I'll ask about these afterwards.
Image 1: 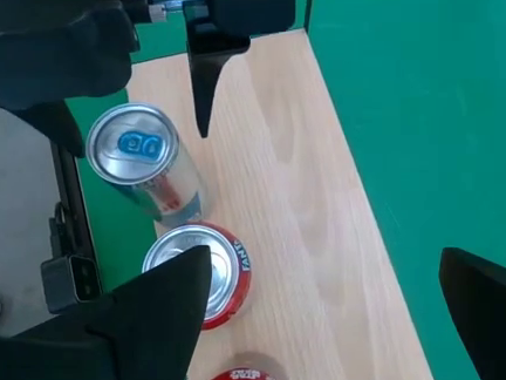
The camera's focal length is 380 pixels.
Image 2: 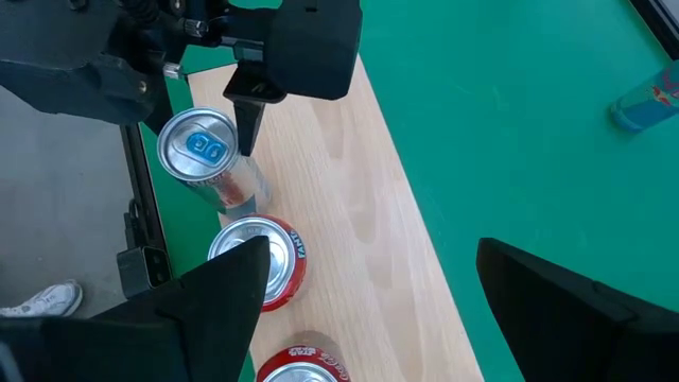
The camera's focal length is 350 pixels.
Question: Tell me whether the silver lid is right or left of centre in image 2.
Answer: left

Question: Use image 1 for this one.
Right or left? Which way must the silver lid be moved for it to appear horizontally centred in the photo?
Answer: right

